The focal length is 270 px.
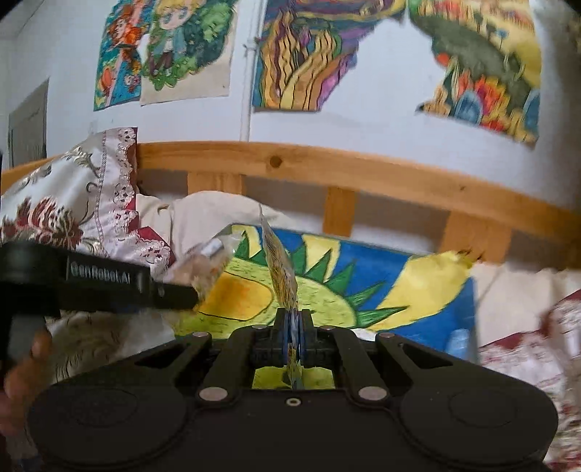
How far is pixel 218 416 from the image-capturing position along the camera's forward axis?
0.157 ft

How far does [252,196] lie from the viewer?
0.456 m

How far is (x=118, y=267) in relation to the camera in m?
0.112

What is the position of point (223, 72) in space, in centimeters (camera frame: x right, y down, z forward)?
(-13.8, -34.9, 43.7)

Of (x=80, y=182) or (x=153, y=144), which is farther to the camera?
(x=153, y=144)

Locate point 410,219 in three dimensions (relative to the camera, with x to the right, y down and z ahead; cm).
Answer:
(18.1, -4.8, 39.4)

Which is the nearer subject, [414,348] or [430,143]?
[414,348]

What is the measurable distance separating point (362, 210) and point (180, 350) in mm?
375

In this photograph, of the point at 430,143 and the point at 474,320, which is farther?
the point at 430,143

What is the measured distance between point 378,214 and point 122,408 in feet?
1.351

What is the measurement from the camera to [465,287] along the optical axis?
0.277m

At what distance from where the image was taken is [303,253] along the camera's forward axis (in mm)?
387

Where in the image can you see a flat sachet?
[280,268]

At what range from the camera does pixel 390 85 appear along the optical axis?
0.367 meters

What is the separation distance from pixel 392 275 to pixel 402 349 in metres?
0.281

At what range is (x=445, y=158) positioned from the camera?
0.382 m

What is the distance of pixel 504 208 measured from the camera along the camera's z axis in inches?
12.35

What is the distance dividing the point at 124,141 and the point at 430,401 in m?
0.588
